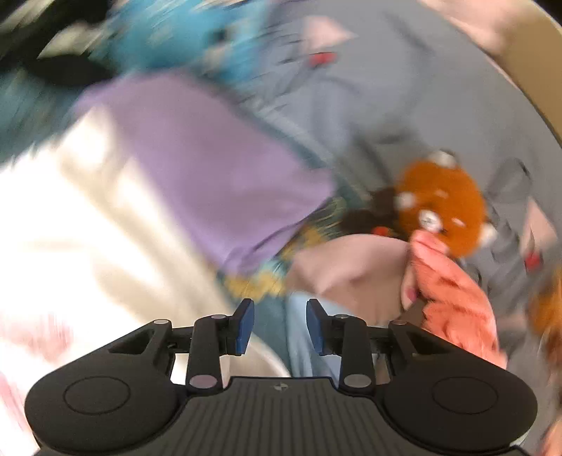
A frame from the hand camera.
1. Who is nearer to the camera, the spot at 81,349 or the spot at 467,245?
the spot at 81,349
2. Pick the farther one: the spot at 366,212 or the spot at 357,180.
the spot at 357,180
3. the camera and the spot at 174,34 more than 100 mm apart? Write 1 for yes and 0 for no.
1
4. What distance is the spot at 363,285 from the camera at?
300 mm
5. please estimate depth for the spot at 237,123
390 mm
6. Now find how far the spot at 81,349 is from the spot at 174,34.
541 mm
